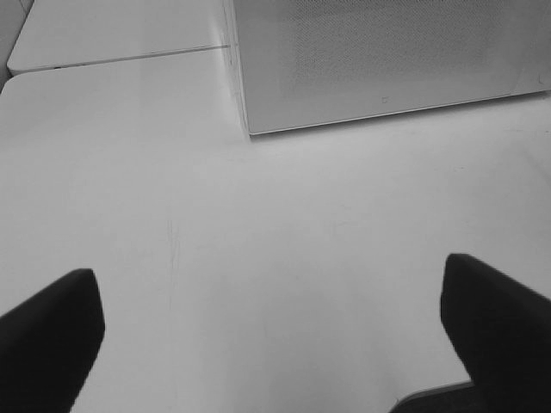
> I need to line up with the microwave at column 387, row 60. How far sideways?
right: 134 mm
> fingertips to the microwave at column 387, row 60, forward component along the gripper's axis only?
396 mm
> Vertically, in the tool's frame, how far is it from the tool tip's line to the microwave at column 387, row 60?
up: 36 mm
